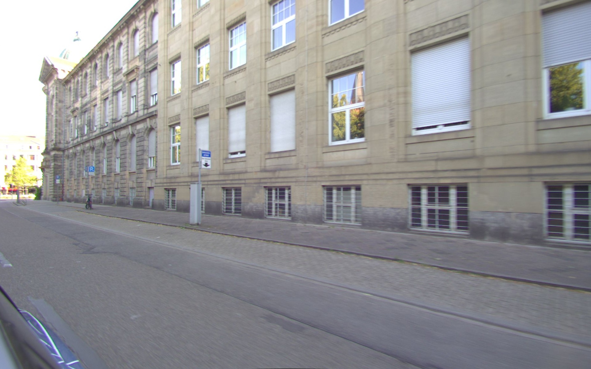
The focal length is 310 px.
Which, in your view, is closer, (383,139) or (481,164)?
(481,164)

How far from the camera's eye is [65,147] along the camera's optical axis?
40.1 meters

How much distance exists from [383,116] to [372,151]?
1155mm

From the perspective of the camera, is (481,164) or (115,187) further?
(115,187)

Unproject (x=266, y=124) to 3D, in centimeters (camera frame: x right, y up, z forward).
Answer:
(-112, 266, 1416)

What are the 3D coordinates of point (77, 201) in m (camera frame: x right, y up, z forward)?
(-24.28, -2.04, 34.88)

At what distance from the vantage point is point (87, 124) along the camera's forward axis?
110ft

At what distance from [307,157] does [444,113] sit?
16.7ft

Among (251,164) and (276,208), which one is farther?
(251,164)

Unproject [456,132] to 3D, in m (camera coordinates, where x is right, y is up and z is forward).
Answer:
(4.75, 1.41, 8.78)

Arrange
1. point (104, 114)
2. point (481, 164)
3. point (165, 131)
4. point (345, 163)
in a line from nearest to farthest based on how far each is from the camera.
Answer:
point (481, 164), point (345, 163), point (165, 131), point (104, 114)

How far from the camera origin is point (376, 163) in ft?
33.6

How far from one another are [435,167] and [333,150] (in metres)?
3.78

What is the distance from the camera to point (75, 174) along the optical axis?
37487 mm

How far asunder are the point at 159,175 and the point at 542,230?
20454 millimetres

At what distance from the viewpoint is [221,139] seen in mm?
16419

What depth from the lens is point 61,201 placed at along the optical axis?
40.1m

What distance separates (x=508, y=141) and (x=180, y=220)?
13623 mm

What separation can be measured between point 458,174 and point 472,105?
6.22 ft

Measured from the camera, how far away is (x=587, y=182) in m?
6.92

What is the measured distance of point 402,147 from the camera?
976 cm

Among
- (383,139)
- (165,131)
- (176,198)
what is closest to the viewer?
(383,139)

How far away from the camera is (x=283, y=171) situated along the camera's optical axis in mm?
13275
